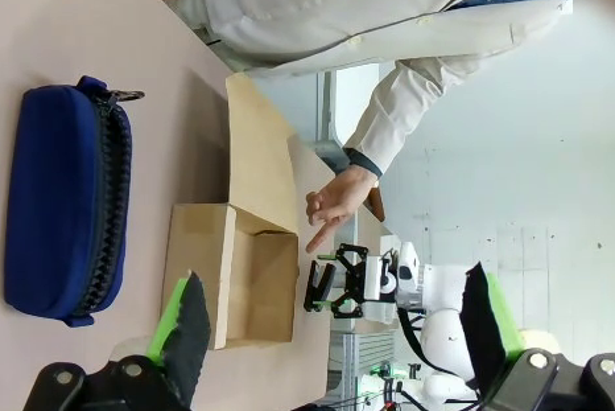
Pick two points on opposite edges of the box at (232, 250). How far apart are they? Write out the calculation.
Actual size ~ 41.1 cm
Edges: (225, 346), (246, 77)
Size in pixels = sqrt((246 - 225)**2 + (346 - 77)**2) = 270 px
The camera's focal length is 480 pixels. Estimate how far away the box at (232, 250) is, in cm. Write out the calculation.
Distance = focal length * actual size / size in pixels = 480 * 41.1 / 270 = 73.1 cm
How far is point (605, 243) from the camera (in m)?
2.821
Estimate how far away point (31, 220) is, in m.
0.366
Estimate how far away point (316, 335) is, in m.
1.057
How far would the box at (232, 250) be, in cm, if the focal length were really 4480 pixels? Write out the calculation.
Distance = focal length * actual size / size in pixels = 4480 * 41.1 / 270 = 682.0 cm
